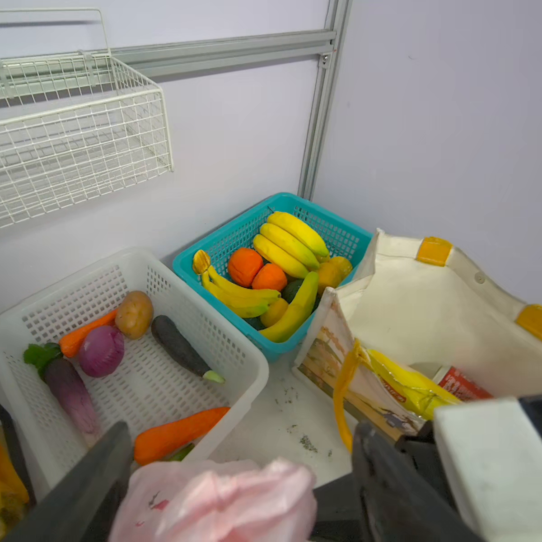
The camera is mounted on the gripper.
With x growing to the right, is centre_x minus the onion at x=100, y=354's x less than zero?
Answer:
no
For 'the gripper does not have the onion on its ___ side' to be accurate in the camera view, which word goes in the blank, left or right?
Answer:
right
If the robot turned its wrist camera as little as possible so that the eggplant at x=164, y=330 just slipped out of view, would it turn left or right?
Answer:
right
